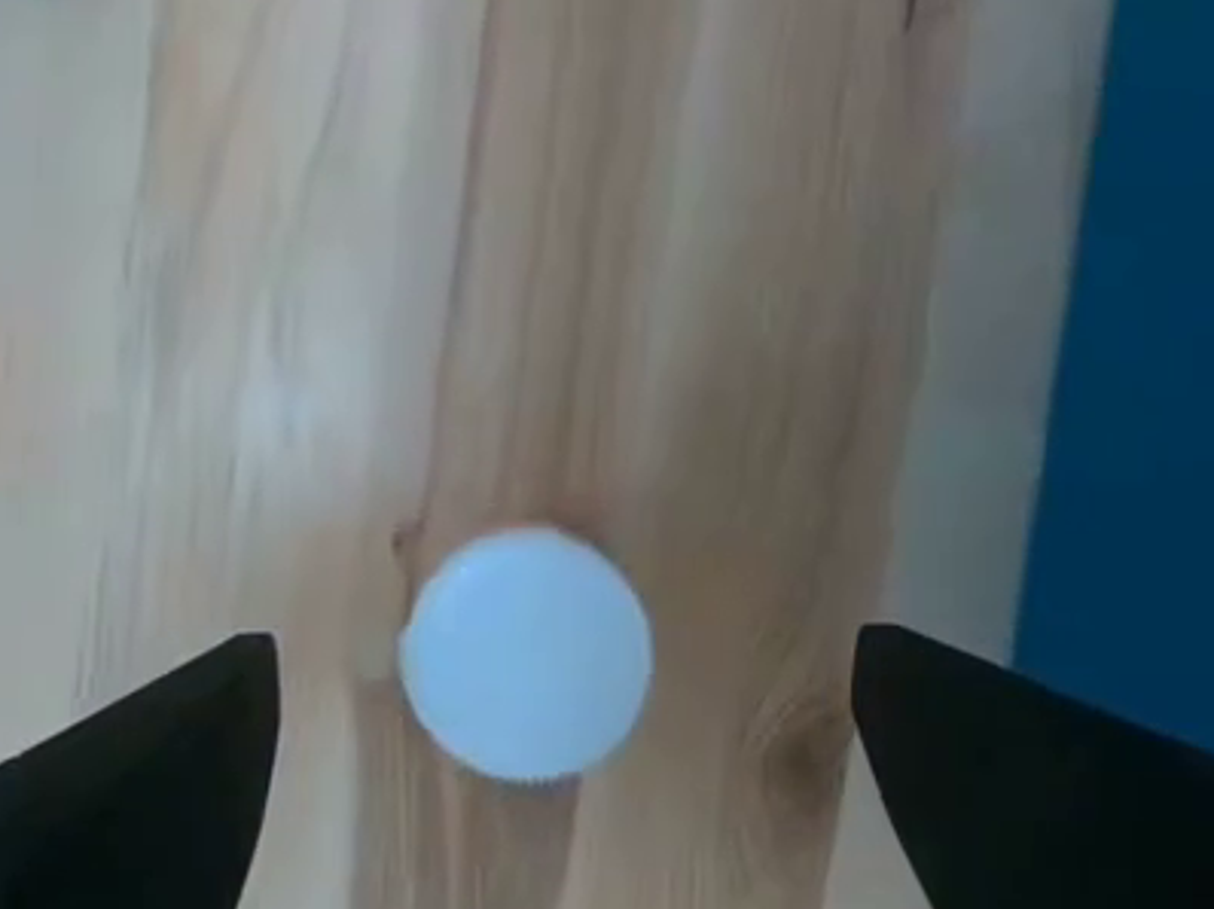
At what distance from the camera does the round white cap appear? Measure in millimetres. Digits only. 98
distance from camera to the pale wooden bench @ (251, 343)? Measure in millimetres. Digits only. 161
Width of the round white cap greater than 50mm? no
